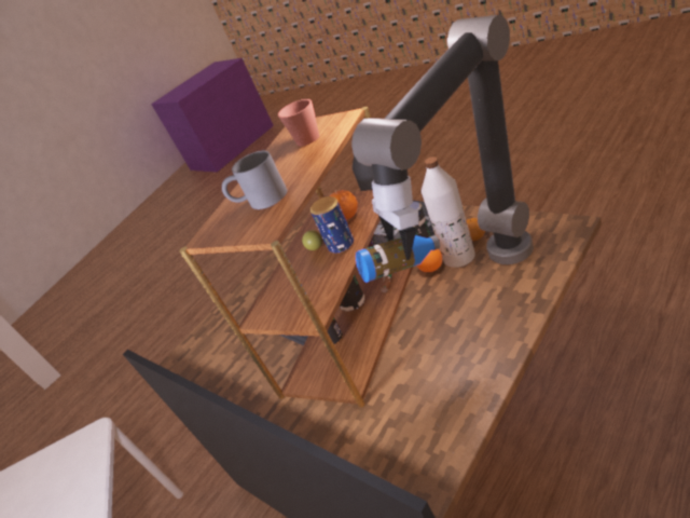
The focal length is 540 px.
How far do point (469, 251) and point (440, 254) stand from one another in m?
0.077

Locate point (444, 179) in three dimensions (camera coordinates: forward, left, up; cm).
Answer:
(131.8, -24.4, 19.4)

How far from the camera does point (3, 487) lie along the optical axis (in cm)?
163.0

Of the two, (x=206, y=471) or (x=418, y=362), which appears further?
(x=206, y=471)

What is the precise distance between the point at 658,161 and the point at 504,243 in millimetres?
1550

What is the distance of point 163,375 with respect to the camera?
4.500ft

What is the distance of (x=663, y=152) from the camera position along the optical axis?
250.1 centimetres

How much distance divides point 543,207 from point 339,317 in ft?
4.809

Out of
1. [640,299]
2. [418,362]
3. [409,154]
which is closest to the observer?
[409,154]

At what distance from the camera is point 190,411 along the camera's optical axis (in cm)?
148.3

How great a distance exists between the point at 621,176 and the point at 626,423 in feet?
4.302

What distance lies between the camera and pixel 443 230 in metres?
1.387

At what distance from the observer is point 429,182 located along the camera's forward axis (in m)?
1.325

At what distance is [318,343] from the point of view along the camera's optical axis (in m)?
1.392

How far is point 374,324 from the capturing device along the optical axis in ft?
4.511

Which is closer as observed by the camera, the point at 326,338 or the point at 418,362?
the point at 326,338

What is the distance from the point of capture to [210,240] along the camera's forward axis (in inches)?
40.79

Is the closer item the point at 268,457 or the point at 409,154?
the point at 409,154

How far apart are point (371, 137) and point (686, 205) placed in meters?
1.811

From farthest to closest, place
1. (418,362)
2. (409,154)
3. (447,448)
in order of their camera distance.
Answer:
1. (418,362)
2. (447,448)
3. (409,154)

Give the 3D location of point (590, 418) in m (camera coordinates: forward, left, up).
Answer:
(1.644, -0.749, -0.485)

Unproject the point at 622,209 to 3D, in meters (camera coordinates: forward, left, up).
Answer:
(2.301, -1.186, 0.210)

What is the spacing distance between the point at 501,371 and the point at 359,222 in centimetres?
48.2
